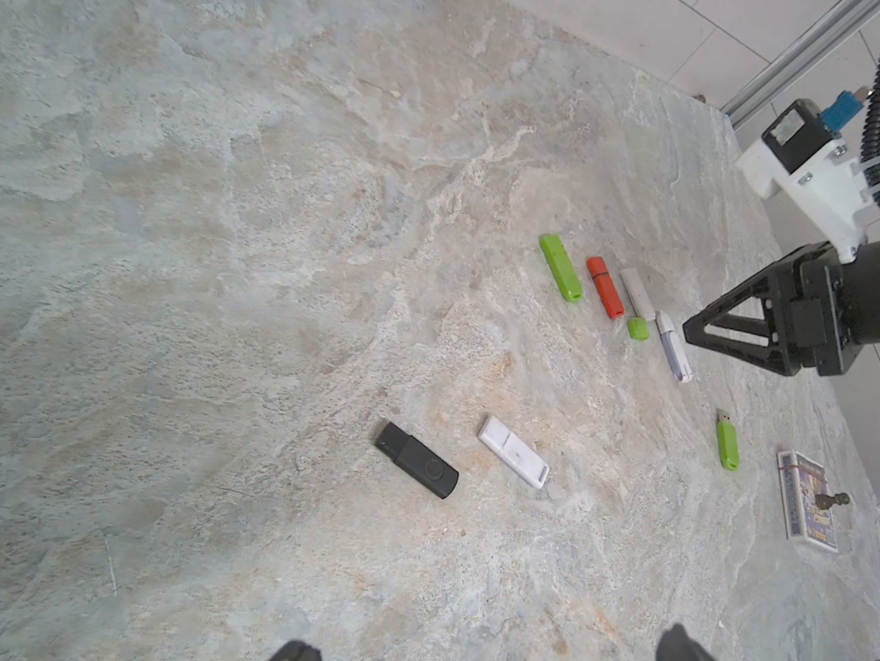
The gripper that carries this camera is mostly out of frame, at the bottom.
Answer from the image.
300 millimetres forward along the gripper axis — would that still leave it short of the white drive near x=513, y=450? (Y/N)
N
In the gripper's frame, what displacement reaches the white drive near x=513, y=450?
It's 12 millimetres to the right, 95 millimetres down and 206 millimetres forward.
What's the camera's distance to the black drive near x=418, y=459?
Looks like 278 millimetres.
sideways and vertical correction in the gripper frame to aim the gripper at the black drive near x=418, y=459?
The sideways and vertical offset from the gripper's axis to the black drive near x=418, y=459 is 44 millimetres to the left and 75 millimetres down.
